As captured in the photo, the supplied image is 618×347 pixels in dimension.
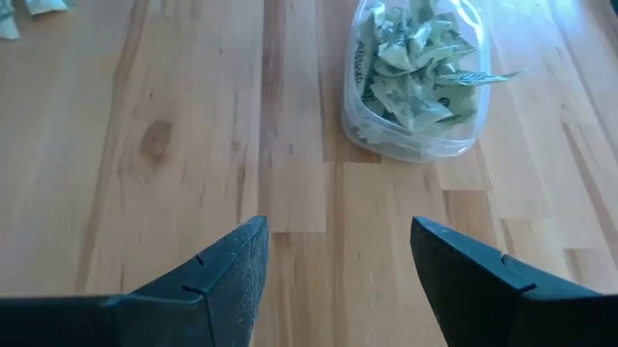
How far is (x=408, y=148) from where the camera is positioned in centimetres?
21.0

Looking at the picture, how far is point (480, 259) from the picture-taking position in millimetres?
73

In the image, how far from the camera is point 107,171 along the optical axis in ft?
0.613

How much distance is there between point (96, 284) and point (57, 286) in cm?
1.8

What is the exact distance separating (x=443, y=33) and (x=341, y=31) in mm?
85

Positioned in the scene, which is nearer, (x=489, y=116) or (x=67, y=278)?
(x=67, y=278)

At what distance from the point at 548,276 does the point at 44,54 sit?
28.6cm

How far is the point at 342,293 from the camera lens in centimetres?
18.8

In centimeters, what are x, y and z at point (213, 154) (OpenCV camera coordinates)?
(-6.5, -1.3, 20.4)

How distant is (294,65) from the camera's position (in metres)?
0.244

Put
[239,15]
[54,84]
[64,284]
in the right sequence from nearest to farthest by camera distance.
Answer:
[64,284] → [54,84] → [239,15]

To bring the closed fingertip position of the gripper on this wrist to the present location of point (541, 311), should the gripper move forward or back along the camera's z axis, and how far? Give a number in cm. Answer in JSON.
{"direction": "back", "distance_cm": 5.6}

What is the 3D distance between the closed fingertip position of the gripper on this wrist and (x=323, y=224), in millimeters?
93

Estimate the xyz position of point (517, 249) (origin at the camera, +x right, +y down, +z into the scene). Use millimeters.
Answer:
(145, 53, 222)

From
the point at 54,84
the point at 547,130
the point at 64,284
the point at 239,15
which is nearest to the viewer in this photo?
the point at 64,284

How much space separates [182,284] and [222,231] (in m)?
0.129

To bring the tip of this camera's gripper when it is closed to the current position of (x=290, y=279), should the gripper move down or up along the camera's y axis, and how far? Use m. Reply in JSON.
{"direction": "down", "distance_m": 0.043}

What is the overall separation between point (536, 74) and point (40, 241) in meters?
0.404

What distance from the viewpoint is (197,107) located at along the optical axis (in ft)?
0.703

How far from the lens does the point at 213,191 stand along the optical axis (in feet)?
0.640

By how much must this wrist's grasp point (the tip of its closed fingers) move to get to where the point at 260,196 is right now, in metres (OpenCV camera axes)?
(-0.044, -0.005, 0.091)

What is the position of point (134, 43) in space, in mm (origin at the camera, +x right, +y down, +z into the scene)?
(-128, -94, 223)

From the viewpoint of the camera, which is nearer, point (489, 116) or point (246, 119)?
point (246, 119)

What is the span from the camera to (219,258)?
0.074 metres

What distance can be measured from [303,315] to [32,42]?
0.819ft

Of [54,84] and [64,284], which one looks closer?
[64,284]

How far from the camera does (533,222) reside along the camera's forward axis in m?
0.233
